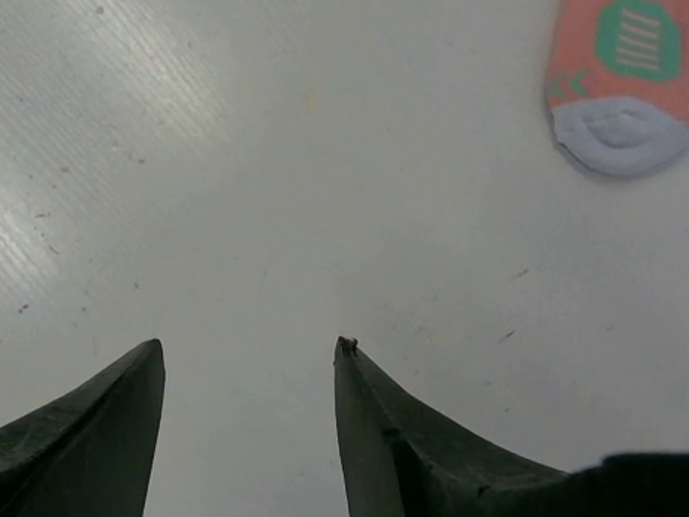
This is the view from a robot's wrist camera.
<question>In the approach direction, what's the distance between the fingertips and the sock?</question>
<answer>193 mm</answer>
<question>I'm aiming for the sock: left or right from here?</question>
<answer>right</answer>
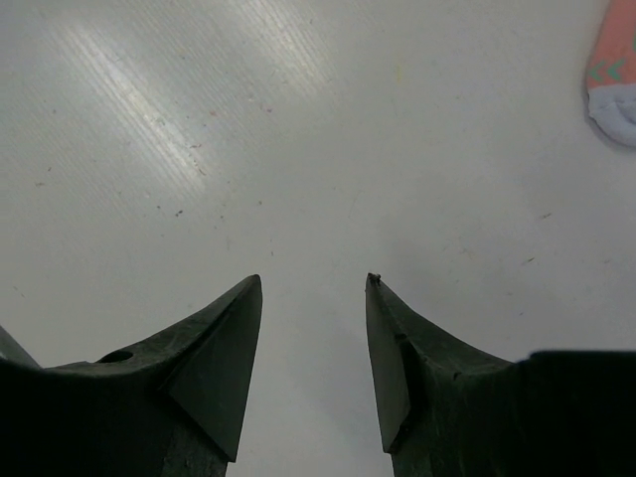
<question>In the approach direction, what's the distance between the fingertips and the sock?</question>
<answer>171 mm</answer>
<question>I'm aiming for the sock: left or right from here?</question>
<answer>right</answer>
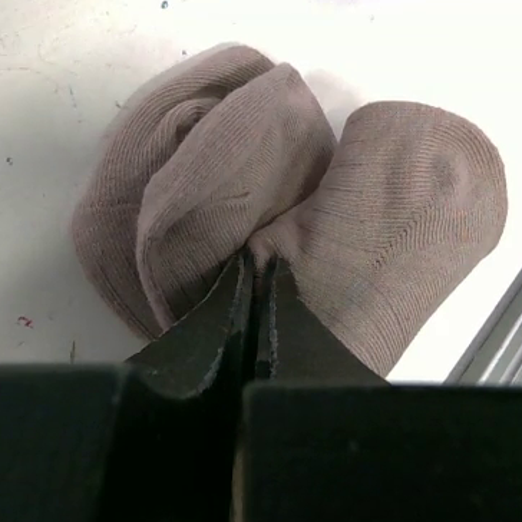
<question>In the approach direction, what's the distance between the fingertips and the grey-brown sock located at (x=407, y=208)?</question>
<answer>9 mm</answer>
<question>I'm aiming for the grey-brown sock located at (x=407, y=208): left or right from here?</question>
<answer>right</answer>
